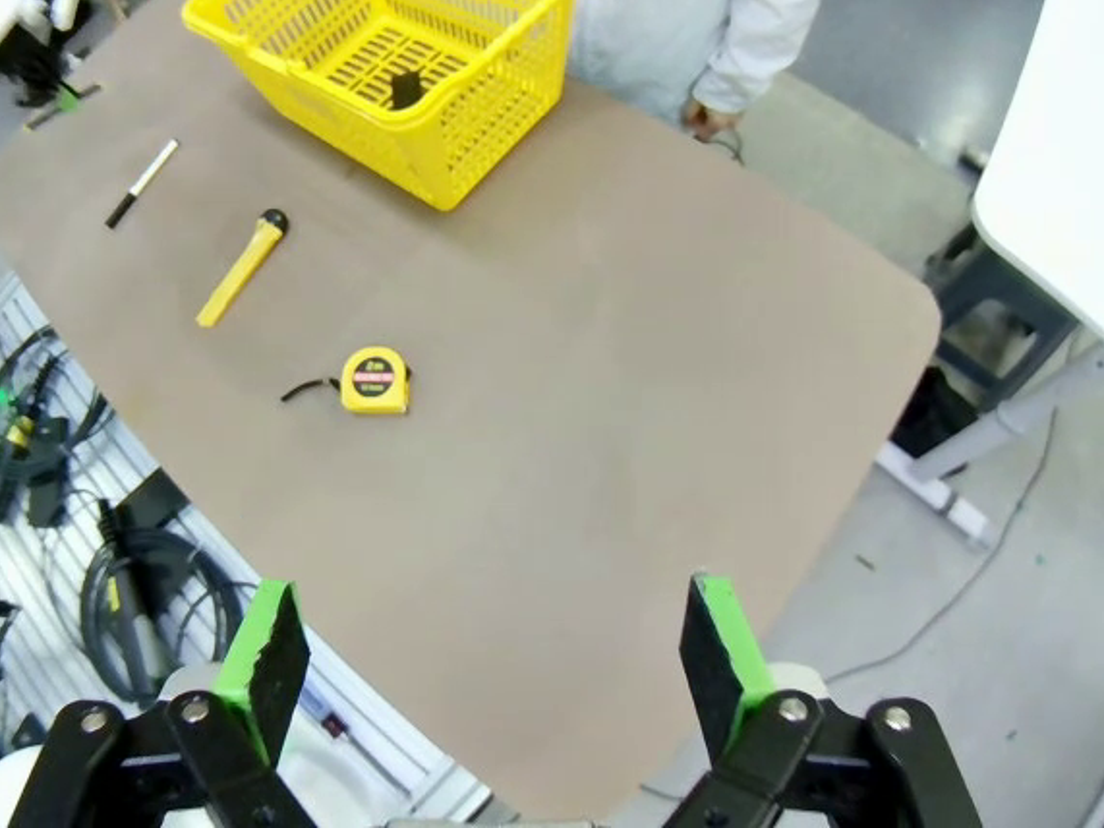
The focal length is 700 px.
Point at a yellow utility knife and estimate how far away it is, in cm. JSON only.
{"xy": [269, 229], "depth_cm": 69.7}
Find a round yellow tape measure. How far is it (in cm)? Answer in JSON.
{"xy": [374, 384], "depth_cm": 61.0}
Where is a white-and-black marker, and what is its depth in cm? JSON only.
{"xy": [167, 151], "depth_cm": 78.2}
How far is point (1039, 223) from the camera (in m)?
0.60
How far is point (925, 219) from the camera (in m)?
1.61
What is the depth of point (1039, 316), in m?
1.08
